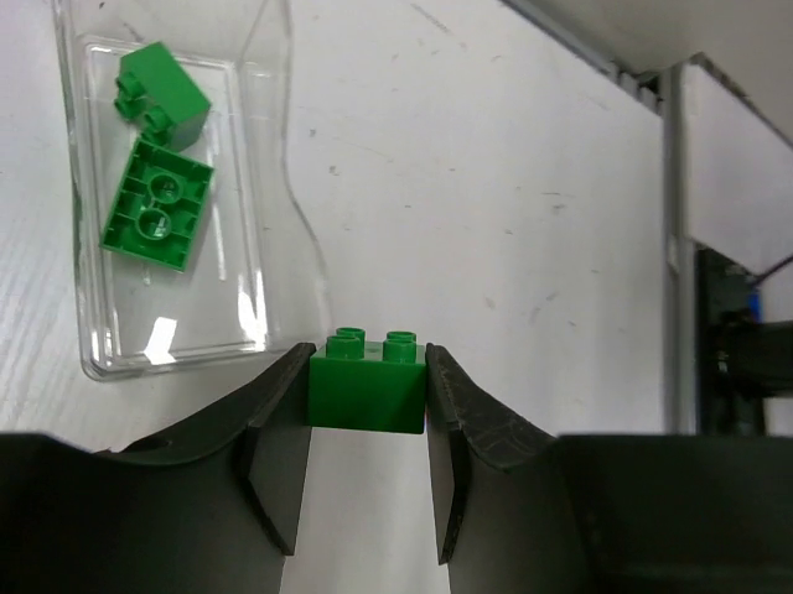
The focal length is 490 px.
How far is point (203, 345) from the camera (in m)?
0.217
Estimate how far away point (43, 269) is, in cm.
19.2
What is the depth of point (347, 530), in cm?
23.5
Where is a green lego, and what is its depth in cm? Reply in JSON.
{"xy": [367, 386], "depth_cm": 12.8}
